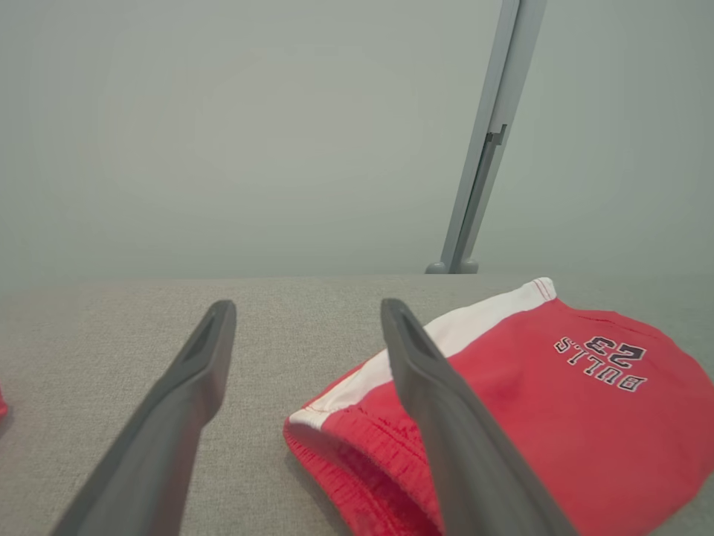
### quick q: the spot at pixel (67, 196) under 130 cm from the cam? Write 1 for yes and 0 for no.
1

